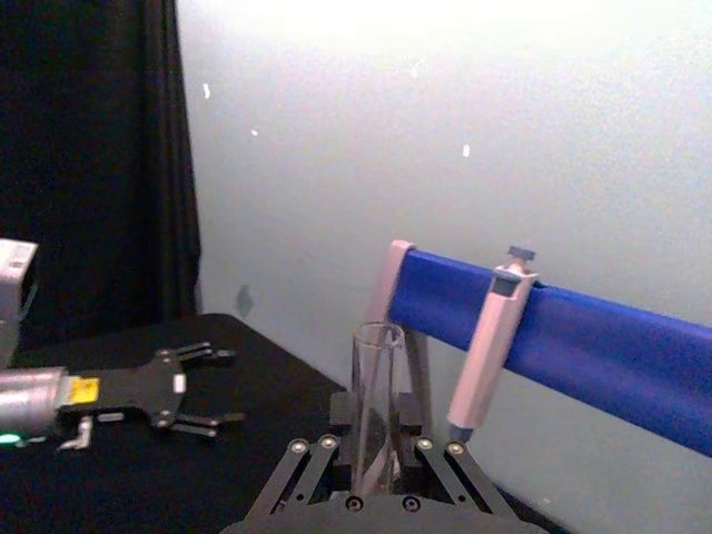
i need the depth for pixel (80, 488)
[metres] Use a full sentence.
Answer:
The camera sees pixel (80, 488) at a depth of 0.443 m.
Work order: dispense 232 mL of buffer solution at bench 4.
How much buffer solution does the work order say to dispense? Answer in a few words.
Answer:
232 mL of buffer
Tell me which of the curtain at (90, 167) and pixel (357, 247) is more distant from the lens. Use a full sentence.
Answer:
Comparing the curtain at (90, 167) with pixel (357, 247), the object at greater depth is the curtain at (90, 167).
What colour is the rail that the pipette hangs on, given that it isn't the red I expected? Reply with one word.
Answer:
Blue
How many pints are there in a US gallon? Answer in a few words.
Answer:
Eight pints
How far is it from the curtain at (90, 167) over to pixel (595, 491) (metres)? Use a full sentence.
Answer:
The straight-line distance between the curtain at (90, 167) and pixel (595, 491) is 0.964 m.
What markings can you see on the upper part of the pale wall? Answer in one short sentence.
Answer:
There are a few small white marks scattered on it.
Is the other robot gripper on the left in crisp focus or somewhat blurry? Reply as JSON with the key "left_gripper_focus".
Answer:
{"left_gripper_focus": "somewhat blurry"}
